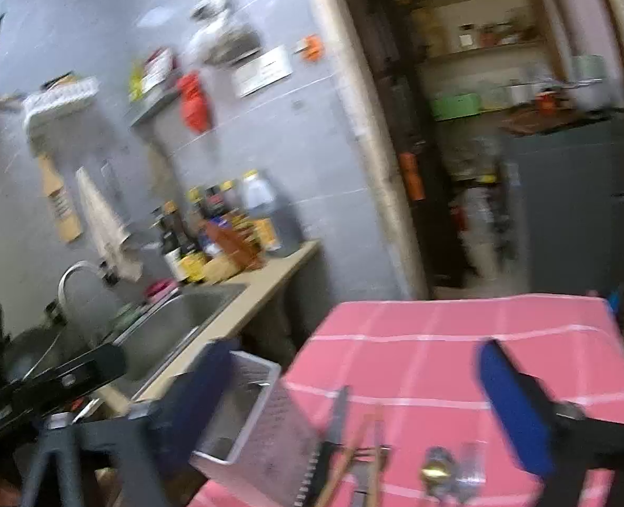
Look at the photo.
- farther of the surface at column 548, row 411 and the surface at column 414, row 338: surface at column 414, row 338
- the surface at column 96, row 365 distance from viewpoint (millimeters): 141
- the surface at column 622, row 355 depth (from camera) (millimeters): 225
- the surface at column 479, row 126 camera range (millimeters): 1640
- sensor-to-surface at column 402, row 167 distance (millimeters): 849
